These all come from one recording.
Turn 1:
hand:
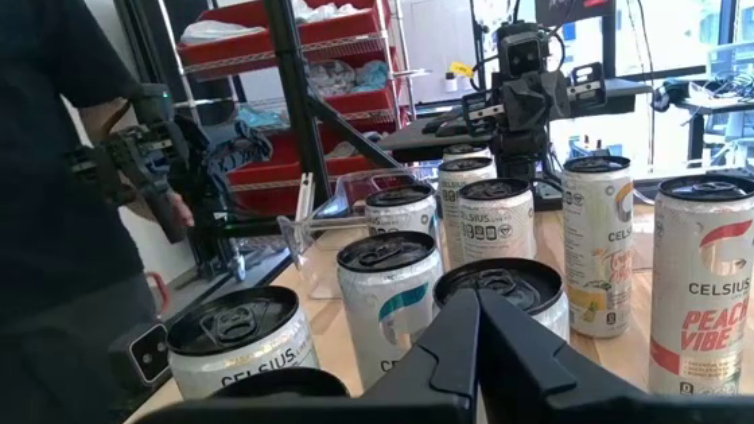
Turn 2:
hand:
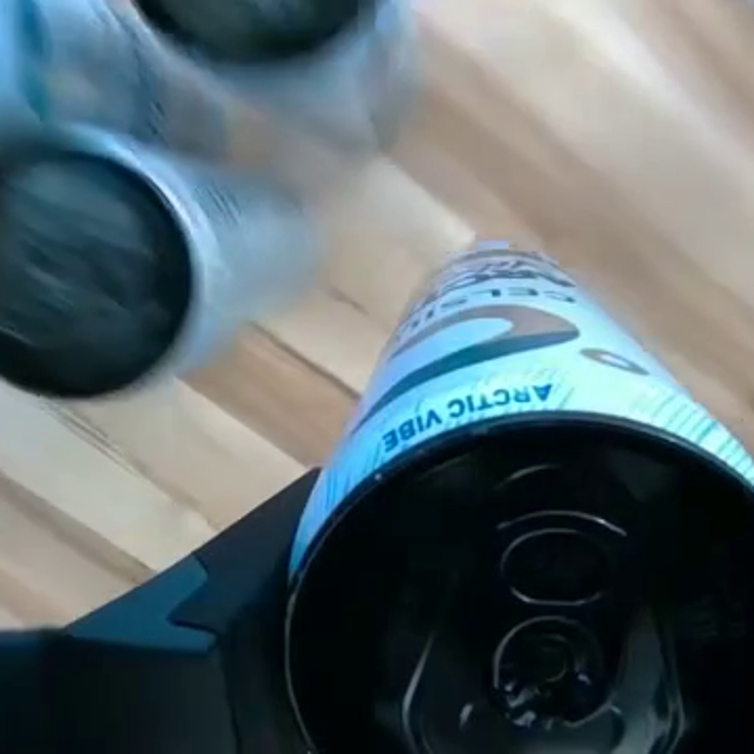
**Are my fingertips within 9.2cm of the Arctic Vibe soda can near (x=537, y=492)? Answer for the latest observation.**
Yes.

